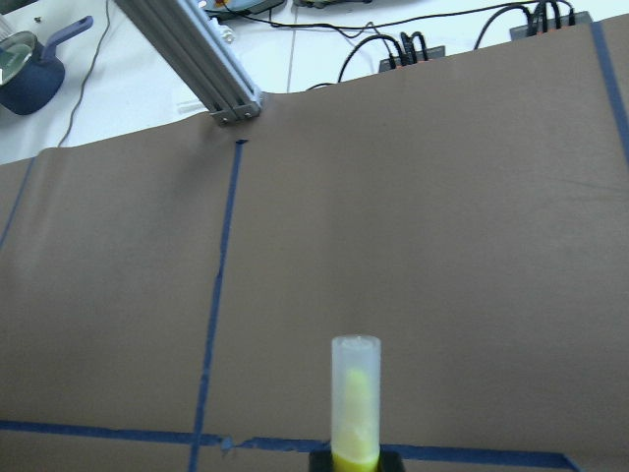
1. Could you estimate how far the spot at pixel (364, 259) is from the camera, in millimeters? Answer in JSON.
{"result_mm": 439}
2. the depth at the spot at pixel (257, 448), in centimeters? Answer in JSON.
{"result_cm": 39.7}
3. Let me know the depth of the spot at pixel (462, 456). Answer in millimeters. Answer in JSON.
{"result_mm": 338}
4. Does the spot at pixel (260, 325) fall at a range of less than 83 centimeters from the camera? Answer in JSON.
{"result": true}
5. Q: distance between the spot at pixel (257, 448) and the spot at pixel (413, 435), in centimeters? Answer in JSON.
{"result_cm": 13.7}
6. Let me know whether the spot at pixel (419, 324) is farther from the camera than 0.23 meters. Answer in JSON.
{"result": true}
